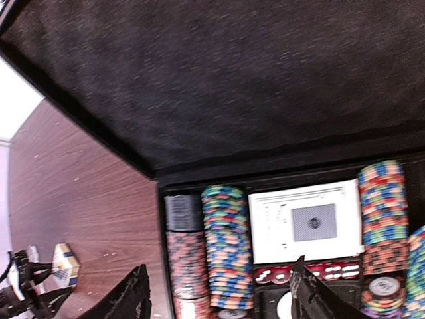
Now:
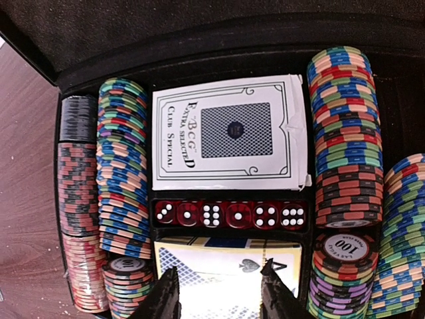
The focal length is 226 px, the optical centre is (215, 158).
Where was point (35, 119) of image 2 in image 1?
[101, 153]
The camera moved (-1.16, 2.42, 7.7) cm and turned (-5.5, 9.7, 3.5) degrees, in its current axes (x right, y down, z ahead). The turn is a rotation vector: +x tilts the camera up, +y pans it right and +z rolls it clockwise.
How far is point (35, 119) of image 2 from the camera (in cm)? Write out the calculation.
Match in image 1: (101, 153)
Lens distortion: too large to triangulate
Estimated depth ≈ 22.1 cm
